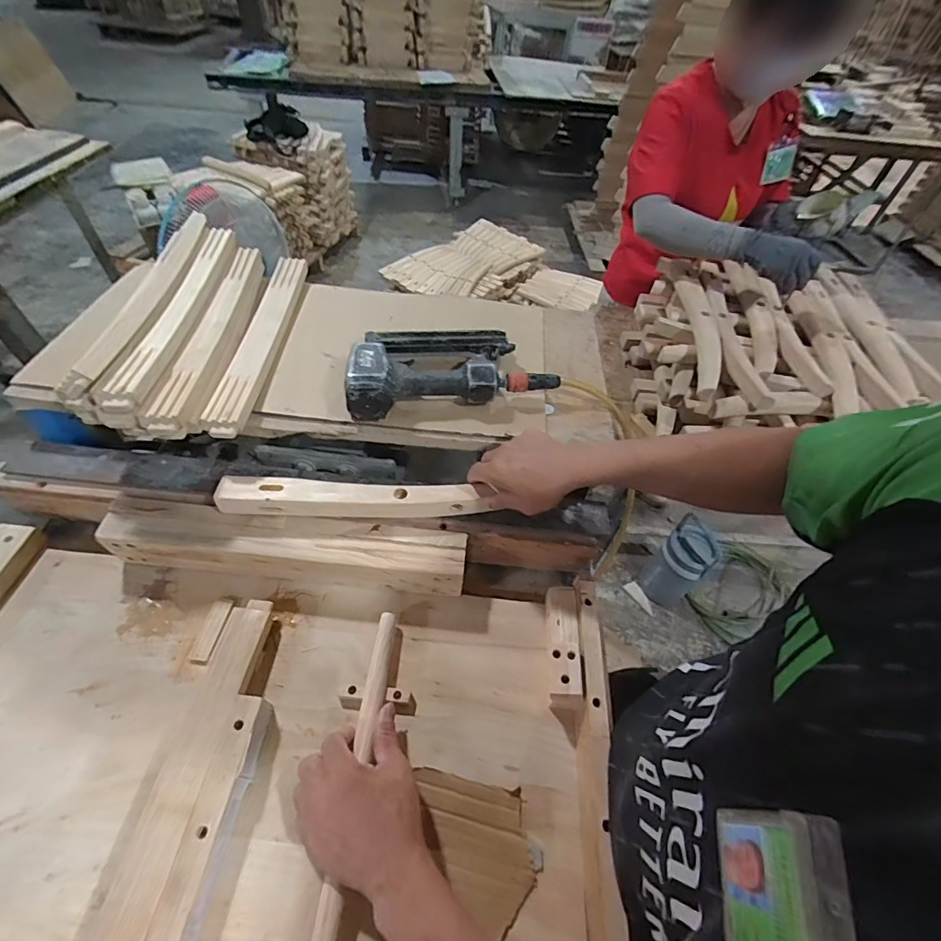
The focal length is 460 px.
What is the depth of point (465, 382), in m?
0.613
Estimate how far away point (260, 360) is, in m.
0.650
